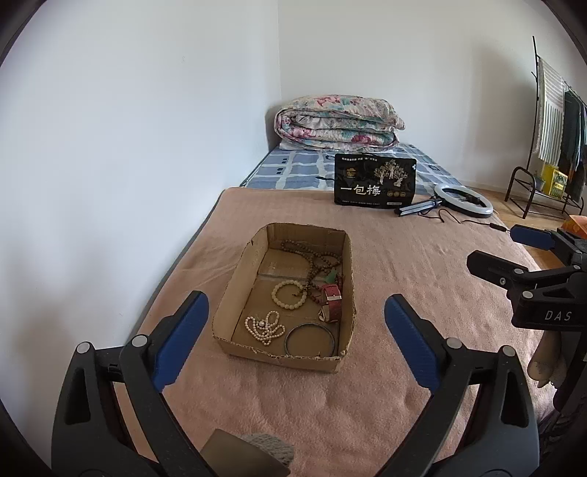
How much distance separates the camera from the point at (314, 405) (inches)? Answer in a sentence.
The point at (314, 405) is at a depth of 8.8 inches.
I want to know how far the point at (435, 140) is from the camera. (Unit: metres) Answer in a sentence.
From the viewpoint of this photo, the point at (435, 140) is 1.507 metres away.
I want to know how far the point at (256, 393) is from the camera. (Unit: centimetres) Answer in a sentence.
In this image, the depth of the point at (256, 393) is roughly 23.9 centimetres.
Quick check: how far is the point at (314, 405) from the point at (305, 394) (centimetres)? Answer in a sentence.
The 3D distance between the point at (314, 405) and the point at (305, 394) comes to 2.1 centimetres.
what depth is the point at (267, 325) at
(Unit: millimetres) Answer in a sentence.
The point at (267, 325) has a depth from the camera of 315 millimetres.
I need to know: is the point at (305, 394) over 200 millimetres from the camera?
Yes.
